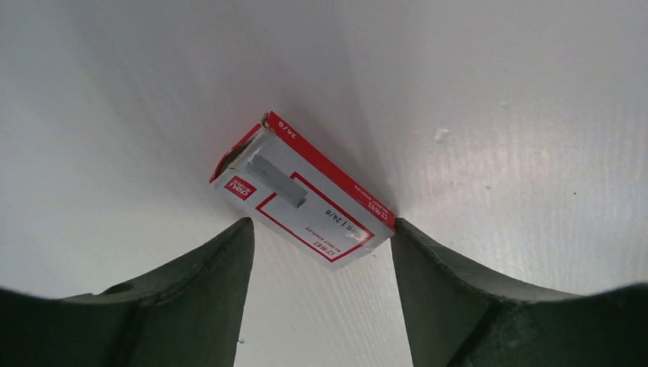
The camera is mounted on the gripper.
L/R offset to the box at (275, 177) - 0.017 metres left
